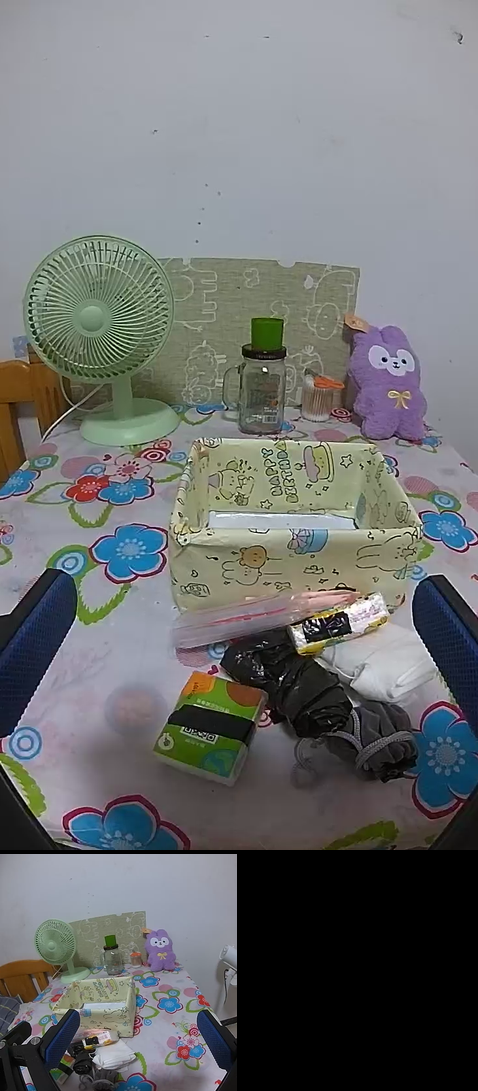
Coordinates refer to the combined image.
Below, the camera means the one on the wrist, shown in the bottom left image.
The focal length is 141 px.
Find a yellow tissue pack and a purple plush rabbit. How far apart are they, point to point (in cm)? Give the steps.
Yellow tissue pack: pixel (99, 1039), depth: about 26.2 cm
Purple plush rabbit: pixel (160, 950), depth: about 65.2 cm
Difference across the image: about 30.0 cm
Depth difference = 65.2 - 26.2 = 39.0 cm
Straight-line distance = sqrt(difference across the image^2 + depth difference^2) = sqrt(30.0^2 + 39.0^2) = 49.2 cm
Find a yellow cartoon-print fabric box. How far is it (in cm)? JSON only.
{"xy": [104, 1017], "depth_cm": 29.3}
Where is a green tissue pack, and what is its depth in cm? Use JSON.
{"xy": [62, 1070], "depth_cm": 21.0}
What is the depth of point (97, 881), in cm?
62.0
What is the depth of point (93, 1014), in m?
0.291
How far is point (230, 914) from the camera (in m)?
0.689
